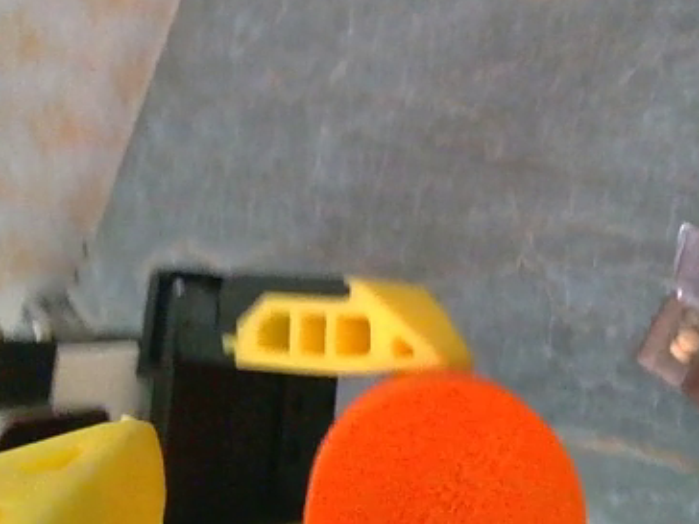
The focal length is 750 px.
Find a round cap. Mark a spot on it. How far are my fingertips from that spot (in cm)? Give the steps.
Where the fingertips would meet: at (446, 458), depth: about 9.3 cm
Round cap: at (446, 505), depth: about 13.0 cm
Ahead = object depth - fingertip depth = 13.0 - 9.3 = 3.7 cm
Right of the fingertips: about 0.0 cm
Down from the fingertips: about 2.2 cm
Straight-line distance = sqrt(ahead^2 + right^2 + down^2) = sqrt(3.7^2 + 0.0^2 + 2.2^2) = 4.3 cm
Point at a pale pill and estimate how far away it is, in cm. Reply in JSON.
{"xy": [686, 340], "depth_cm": 34.9}
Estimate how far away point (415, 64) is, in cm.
50.3
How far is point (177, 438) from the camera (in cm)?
21.5
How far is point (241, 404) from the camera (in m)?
0.233
